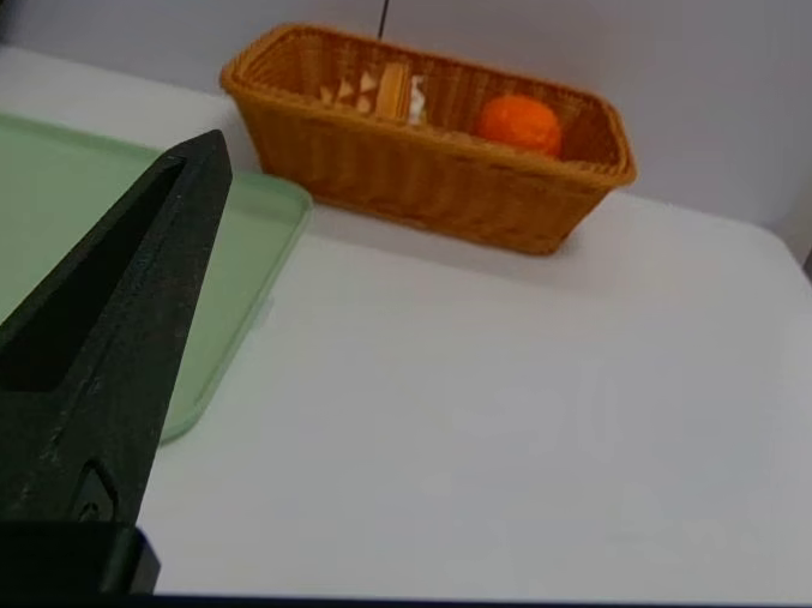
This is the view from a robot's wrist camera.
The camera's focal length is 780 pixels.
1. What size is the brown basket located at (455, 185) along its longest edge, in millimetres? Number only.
259
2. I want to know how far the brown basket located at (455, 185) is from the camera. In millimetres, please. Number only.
537
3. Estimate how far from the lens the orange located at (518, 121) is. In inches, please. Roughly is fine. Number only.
23
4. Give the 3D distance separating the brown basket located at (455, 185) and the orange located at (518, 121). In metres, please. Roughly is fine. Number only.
0.09
